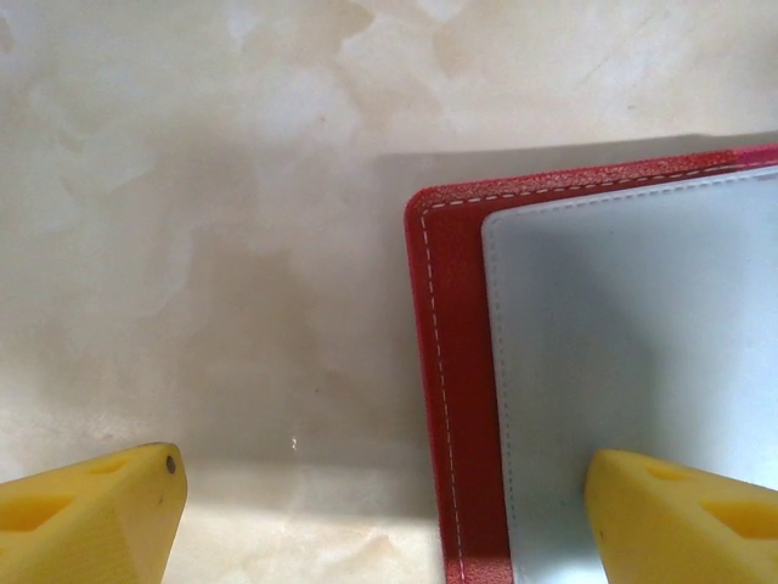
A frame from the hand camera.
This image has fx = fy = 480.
Expressed in the hand's own frame, the displacement to the red card holder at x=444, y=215 is 1 centimetre to the right, 5 centimetres up and 2 centimetres forward.
